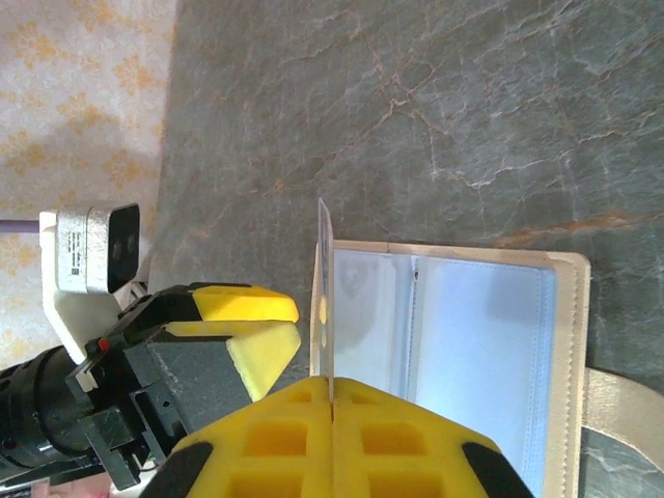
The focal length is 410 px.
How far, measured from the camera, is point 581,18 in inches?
6.10

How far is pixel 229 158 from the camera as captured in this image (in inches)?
15.57

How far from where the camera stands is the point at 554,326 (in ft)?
0.49

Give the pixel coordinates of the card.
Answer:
[323,301]

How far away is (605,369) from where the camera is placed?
0.469ft

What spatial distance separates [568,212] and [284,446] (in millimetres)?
138

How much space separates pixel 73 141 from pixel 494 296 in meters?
0.62

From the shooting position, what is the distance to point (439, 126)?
20.4cm

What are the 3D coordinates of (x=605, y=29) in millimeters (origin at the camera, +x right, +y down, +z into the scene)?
(100, -80, 148)

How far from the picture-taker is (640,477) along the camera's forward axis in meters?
0.13

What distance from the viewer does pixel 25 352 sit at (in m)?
0.59

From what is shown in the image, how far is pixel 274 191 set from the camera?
326mm

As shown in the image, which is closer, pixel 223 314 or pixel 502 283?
pixel 502 283

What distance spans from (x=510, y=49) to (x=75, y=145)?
60.6 cm

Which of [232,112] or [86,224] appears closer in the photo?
[86,224]

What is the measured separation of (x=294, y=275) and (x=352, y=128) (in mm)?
113

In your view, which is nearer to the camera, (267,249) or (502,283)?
(502,283)

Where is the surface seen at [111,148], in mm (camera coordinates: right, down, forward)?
(-339, -146, 607)
